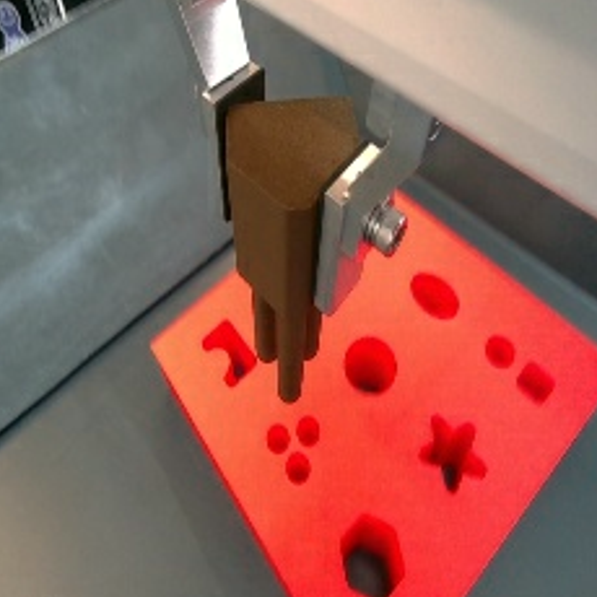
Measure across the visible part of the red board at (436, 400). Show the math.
Actual span ≈ 24.0 cm
Opposite edges: (241, 512), (570, 324)
Span in the image = sqrt((570 - 241)^2 + (512 - 324)^2) = 379 px
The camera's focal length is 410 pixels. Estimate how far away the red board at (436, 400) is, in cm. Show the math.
Depth = focal length * actual span / span in the image = 410 * 24.0 / 379 = 26.0 cm
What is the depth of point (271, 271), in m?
0.130
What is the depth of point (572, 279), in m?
0.343
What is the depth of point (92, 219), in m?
0.371
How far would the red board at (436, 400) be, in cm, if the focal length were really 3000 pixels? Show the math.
Depth = focal length * actual span / span in the image = 3000 * 24.0 / 379 = 190.0 cm
